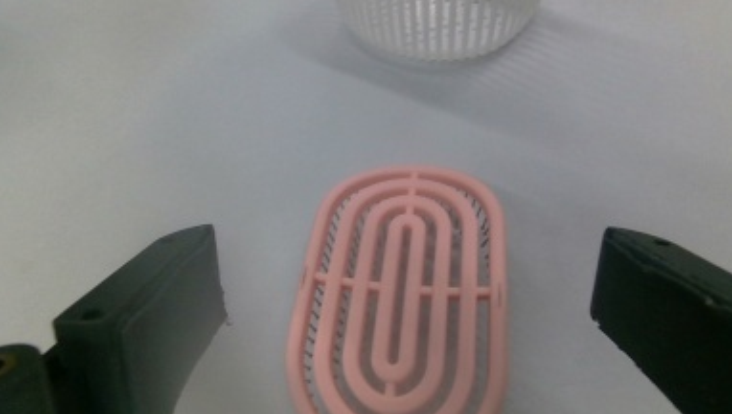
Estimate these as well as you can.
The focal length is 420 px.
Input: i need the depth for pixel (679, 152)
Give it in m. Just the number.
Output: 0.189
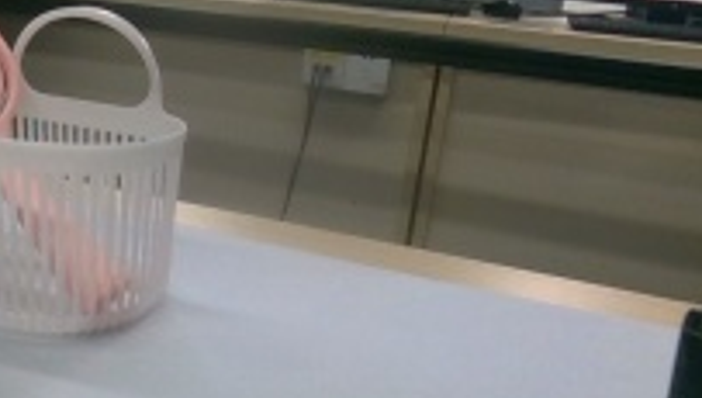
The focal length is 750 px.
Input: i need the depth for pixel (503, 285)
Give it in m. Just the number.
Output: 0.514
